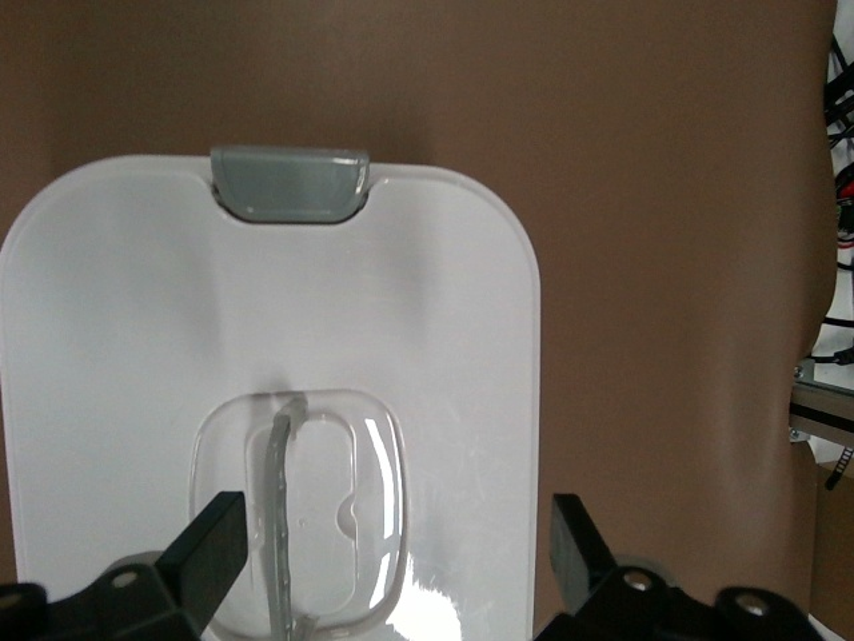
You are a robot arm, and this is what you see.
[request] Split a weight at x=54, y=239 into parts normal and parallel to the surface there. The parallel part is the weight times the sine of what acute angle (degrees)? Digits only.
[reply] 1
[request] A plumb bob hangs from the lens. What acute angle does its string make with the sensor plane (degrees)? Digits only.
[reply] 76
